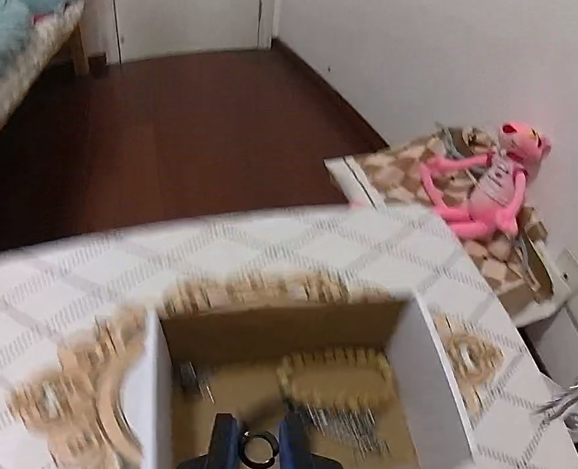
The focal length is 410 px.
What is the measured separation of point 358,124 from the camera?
148.8 cm

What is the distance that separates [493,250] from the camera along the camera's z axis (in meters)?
0.791

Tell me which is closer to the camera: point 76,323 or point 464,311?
point 76,323

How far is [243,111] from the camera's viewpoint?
1.584 metres

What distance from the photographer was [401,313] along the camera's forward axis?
0.276 m

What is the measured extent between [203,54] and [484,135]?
1.736 metres

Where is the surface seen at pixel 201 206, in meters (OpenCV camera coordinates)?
(-0.241, -0.082, 1.118)

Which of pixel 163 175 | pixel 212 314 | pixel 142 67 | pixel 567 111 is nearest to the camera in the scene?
pixel 212 314

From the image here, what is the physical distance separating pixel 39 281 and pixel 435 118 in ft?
3.400

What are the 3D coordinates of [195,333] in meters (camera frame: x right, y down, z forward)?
(-0.060, 0.063, 0.252)

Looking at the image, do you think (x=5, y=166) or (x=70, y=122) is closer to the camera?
(x=5, y=166)

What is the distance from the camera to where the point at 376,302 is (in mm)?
264

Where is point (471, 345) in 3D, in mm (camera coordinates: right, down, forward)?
(162, 91, 324)

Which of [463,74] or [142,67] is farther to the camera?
[142,67]

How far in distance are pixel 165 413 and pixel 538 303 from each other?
74.7cm

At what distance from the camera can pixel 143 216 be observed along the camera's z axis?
1.067 metres

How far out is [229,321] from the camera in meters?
0.251

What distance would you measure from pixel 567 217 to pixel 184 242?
71.2 centimetres

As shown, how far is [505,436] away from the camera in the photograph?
0.262 m

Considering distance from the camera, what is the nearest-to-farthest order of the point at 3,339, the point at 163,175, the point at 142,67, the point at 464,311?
1. the point at 3,339
2. the point at 464,311
3. the point at 163,175
4. the point at 142,67

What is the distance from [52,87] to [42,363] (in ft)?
6.636

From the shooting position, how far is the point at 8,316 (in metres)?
0.293

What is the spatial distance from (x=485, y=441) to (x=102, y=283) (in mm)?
347
